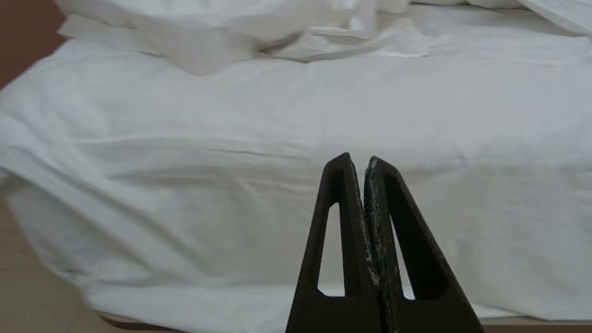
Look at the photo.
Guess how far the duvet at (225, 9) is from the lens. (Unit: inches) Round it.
Approximately 19 in
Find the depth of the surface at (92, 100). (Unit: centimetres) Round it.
Approximately 50 cm
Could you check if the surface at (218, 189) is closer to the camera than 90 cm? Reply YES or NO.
YES
